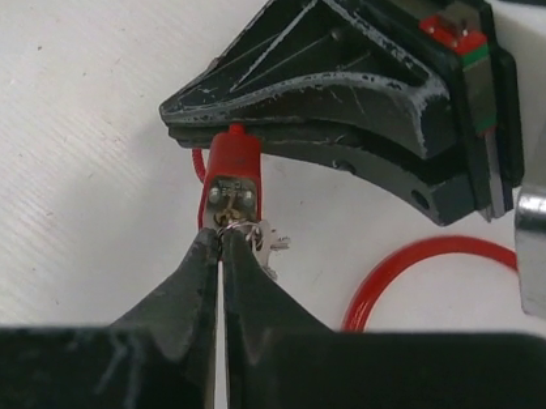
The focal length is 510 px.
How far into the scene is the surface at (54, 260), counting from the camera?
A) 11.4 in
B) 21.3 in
A

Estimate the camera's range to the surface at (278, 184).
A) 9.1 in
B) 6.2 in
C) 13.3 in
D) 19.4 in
C

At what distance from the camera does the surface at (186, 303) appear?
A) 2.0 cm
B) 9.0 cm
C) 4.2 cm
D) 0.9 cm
B

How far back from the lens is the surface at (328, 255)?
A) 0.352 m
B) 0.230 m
A

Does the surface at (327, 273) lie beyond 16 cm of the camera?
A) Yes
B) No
A

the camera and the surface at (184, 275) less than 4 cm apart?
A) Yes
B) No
B

